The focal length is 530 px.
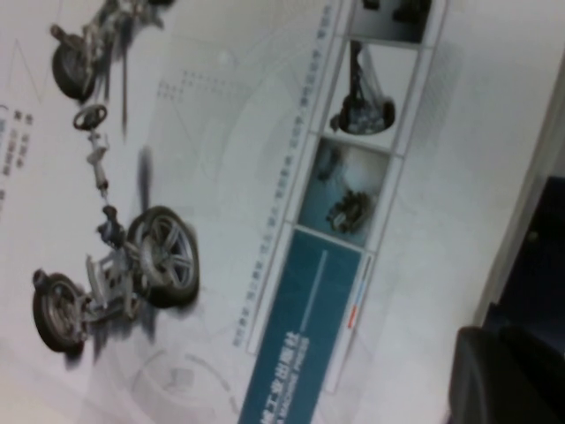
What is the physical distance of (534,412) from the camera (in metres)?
0.08

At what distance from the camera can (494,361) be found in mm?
98

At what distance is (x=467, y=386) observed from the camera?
10.7cm

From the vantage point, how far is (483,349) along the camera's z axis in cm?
10.3

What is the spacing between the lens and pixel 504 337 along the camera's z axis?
109 mm
